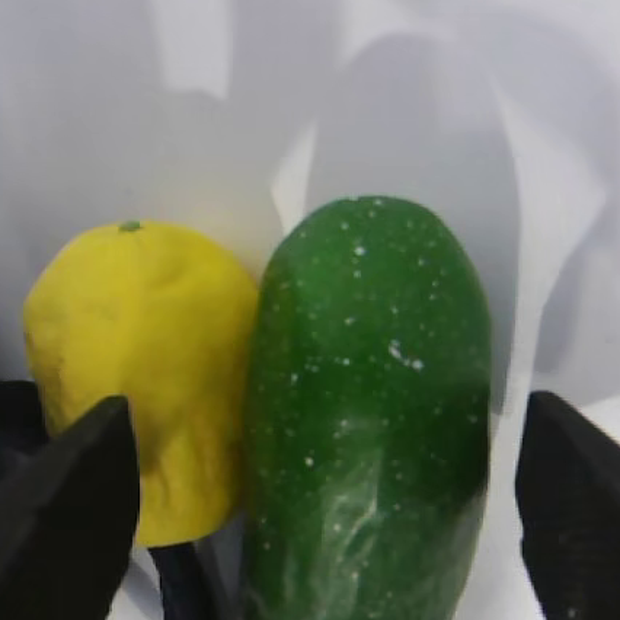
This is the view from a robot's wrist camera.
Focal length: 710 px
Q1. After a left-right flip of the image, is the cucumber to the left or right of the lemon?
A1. left

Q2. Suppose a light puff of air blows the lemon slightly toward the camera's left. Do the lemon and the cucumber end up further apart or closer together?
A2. further apart

